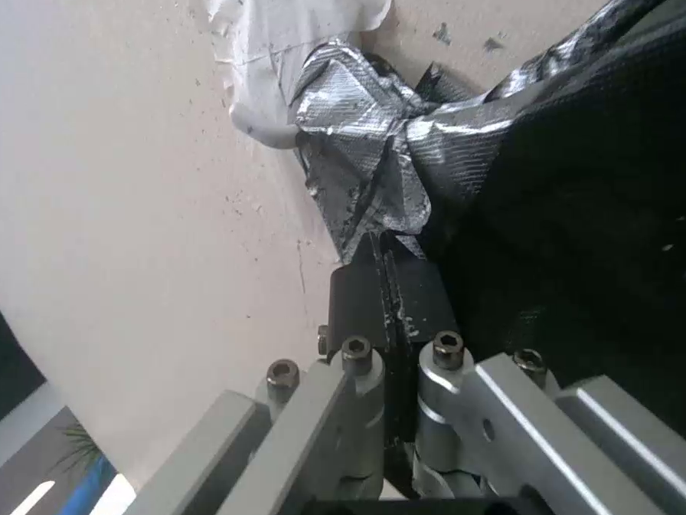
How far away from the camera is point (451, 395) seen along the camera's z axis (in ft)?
0.303

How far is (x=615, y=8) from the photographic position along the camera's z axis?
0.301 feet

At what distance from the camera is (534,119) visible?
3.47 inches

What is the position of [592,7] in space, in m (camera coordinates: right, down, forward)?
(0.067, -0.050, 0.097)

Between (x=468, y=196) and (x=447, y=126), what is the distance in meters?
0.017

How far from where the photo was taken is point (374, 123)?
119 millimetres

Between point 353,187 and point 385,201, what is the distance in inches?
0.49

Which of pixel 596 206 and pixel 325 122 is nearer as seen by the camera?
pixel 596 206

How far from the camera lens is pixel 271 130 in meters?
0.131

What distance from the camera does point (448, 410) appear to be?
0.309ft

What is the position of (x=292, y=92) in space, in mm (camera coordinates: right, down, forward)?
(-21, -52, 154)

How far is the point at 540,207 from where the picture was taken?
99 mm

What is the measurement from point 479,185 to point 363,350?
48 millimetres

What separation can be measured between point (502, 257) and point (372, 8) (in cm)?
7.7

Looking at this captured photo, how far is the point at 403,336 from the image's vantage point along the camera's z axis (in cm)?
10.7

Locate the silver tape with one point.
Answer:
(360, 159)

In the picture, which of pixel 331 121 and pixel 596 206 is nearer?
pixel 596 206
